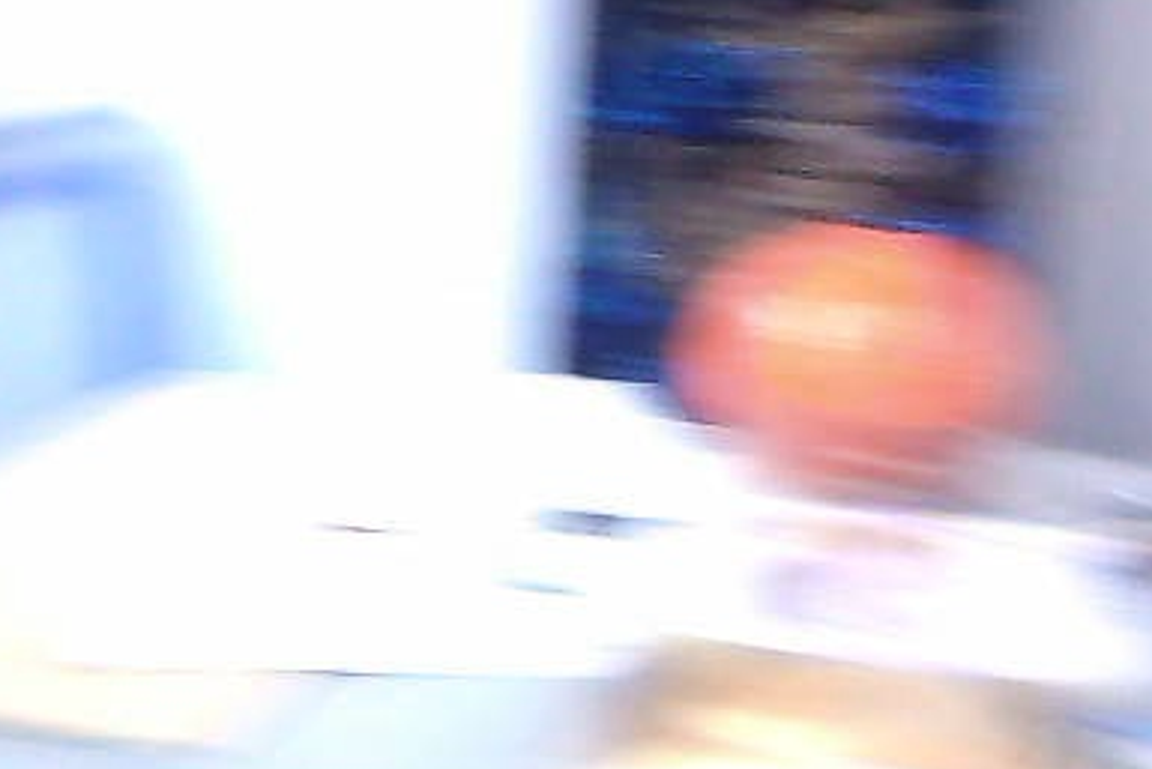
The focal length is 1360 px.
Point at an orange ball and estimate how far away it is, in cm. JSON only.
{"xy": [863, 345], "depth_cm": 34.9}
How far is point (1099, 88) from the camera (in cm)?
65.6
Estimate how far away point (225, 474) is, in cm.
42.2
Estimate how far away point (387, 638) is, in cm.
30.9
